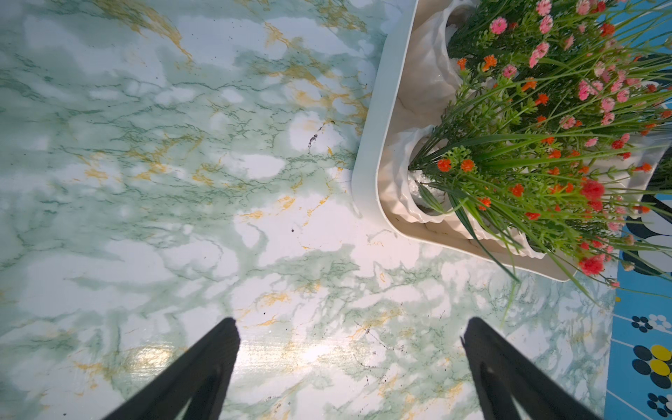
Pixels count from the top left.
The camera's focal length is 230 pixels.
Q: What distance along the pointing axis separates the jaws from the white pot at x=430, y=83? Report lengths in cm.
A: 21.0cm more.
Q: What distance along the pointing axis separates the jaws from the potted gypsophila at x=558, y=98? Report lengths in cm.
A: 15.7cm more.
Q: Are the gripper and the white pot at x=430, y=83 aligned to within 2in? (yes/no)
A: no
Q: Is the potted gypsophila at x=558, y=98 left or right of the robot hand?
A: Confirmed: right.
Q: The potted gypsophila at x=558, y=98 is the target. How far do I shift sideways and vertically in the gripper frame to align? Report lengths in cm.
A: You'd move 18.5cm to the right and 6.8cm up.
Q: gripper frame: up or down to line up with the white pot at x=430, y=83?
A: Shift up.
